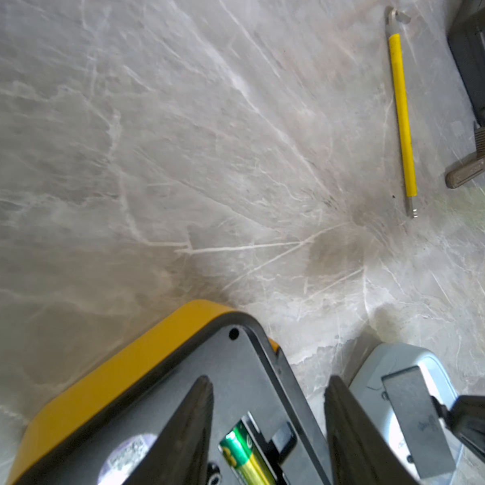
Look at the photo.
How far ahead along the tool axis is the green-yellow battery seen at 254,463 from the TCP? approx. 0.6 cm
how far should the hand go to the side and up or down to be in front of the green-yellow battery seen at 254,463 0.6 cm left, then 5.4 cm down
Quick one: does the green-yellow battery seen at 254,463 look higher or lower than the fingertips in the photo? lower
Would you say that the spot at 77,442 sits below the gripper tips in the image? yes
